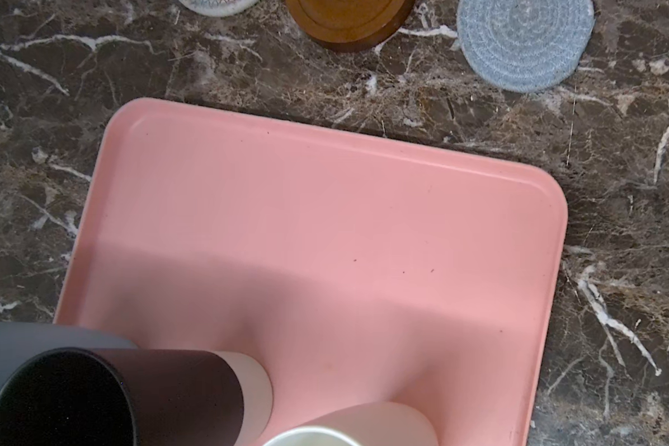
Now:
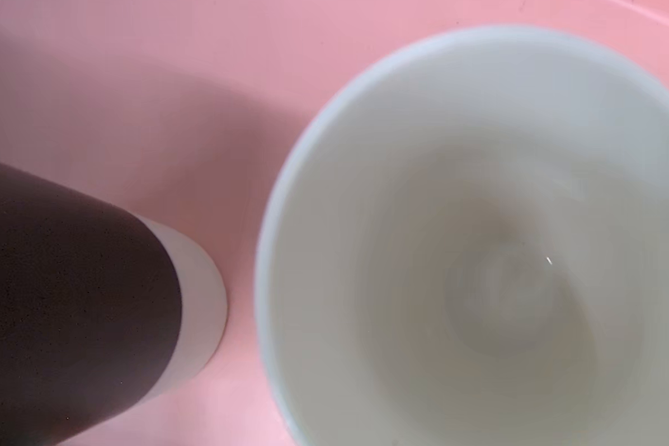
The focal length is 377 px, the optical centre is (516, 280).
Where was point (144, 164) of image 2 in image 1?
[231, 317]
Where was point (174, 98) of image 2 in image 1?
[243, 278]
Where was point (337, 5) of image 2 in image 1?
[323, 210]
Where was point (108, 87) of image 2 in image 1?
[213, 277]
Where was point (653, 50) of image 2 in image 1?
[518, 201]
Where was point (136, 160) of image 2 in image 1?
[227, 316]
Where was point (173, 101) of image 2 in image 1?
[243, 280]
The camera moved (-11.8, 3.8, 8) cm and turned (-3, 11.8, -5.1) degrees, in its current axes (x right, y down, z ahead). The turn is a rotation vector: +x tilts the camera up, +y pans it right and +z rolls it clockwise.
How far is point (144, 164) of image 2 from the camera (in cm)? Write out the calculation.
Same point in image 1: (231, 317)
Lens distortion: small, but non-square pixels can throw off triangulation
Depth by eye ~ 16.2 cm
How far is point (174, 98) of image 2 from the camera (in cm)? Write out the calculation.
Same point in image 1: (243, 278)
Lens distortion: small, but non-square pixels can throw off triangulation
Depth by eye ~ 16.4 cm
